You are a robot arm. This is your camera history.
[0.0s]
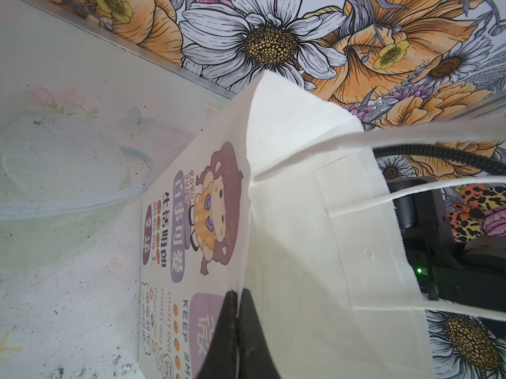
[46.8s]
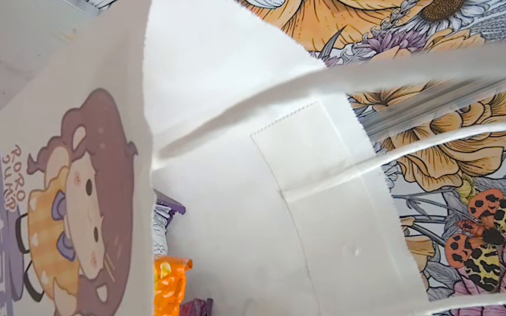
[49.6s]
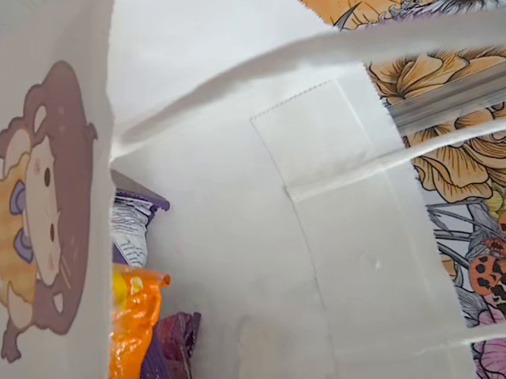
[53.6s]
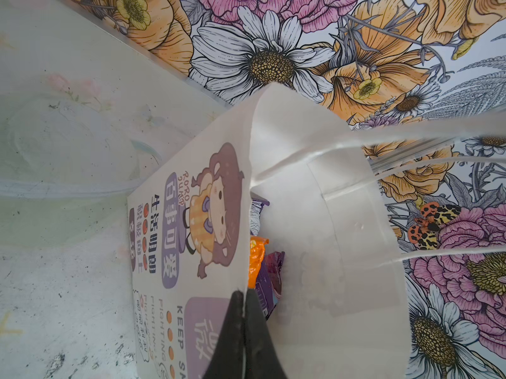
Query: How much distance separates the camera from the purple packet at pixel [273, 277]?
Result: approx. 25.3 cm
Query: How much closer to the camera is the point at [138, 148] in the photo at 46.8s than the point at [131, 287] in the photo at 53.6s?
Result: 17.9 cm
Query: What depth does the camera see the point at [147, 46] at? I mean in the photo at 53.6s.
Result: approx. 43.5 cm
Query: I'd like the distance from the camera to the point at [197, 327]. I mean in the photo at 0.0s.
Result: approx. 13.1 cm
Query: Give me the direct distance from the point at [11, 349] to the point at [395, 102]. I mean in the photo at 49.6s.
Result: approx. 84.7 cm
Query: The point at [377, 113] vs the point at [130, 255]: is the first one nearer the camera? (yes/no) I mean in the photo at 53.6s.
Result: no
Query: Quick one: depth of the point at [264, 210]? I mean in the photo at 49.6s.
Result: approx. 26.9 cm
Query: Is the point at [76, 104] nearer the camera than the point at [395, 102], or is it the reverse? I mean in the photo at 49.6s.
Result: the point at [76, 104]
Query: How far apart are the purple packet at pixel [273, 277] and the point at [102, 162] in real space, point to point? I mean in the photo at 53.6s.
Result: approx. 27.8 cm
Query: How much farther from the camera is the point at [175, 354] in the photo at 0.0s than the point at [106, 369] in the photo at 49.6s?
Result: 6.4 cm
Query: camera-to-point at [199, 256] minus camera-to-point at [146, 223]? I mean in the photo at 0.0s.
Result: approx. -13.9 cm
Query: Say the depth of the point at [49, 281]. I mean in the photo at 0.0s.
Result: approx. 23.6 cm
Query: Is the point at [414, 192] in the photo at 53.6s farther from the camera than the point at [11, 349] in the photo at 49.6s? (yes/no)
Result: yes
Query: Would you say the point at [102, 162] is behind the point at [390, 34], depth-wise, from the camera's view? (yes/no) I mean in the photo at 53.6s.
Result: no
